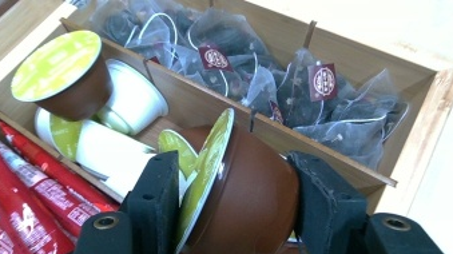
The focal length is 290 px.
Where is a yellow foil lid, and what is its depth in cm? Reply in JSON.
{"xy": [55, 66], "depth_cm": 14.9}
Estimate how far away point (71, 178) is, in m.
0.150
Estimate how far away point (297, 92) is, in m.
0.175
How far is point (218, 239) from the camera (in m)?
0.080
